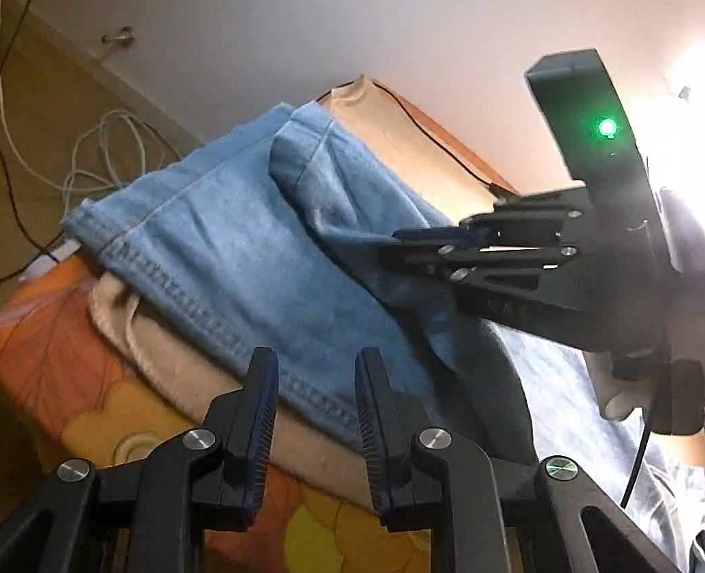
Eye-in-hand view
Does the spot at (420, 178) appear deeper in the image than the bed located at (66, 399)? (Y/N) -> Y
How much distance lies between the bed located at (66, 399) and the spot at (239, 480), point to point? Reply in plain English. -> That's roughly 8.5 cm.
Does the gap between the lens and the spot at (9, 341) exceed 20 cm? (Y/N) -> N
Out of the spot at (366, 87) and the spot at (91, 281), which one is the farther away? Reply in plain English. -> Looks like the spot at (366, 87).
